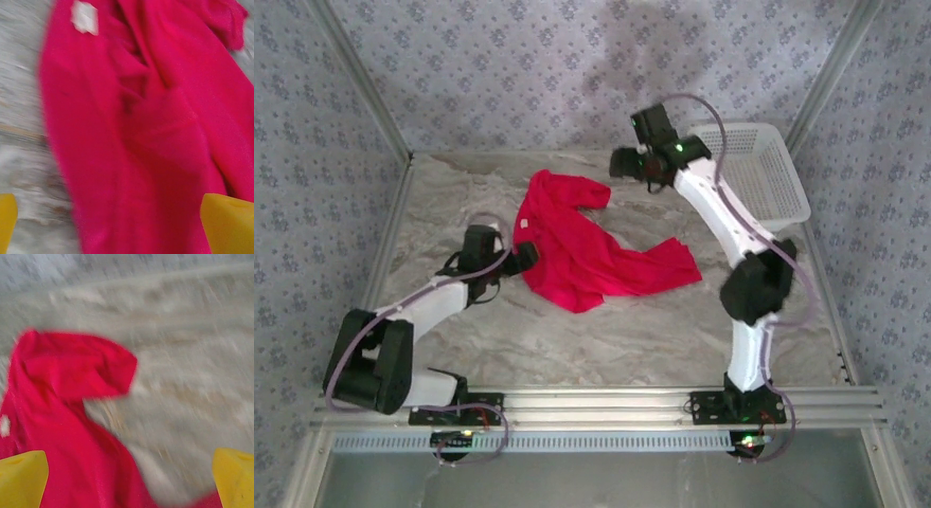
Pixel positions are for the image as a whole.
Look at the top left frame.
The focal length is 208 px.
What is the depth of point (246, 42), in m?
0.31
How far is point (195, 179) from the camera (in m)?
0.13
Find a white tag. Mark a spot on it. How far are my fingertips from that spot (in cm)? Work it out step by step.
Where the fingertips would meet: at (108, 205), depth ≈ 9.3 cm
White tag: at (85, 17), depth ≈ 17.0 cm
Ahead = object depth − fingertip depth = 17.0 − 9.3 = 7.7 cm
Right of the fingertips ≈ -1.8 cm
Down from the fingertips ≈ -12.5 cm
Distance = √(ahead² + right² + down²) = √(7.7² + (-1.8)² + (-12.5)²) = 14.8 cm
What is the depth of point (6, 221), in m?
0.09
